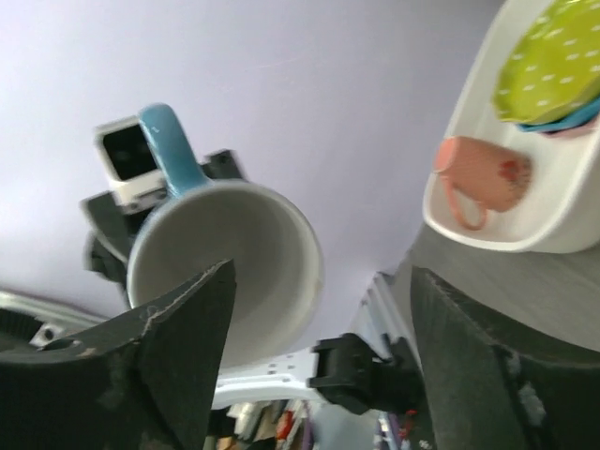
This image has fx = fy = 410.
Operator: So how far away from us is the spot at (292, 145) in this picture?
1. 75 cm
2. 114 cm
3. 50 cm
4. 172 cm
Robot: 1
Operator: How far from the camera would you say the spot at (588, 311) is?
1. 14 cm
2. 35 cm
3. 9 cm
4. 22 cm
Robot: 2
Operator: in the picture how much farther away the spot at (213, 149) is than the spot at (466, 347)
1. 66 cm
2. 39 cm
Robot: 1
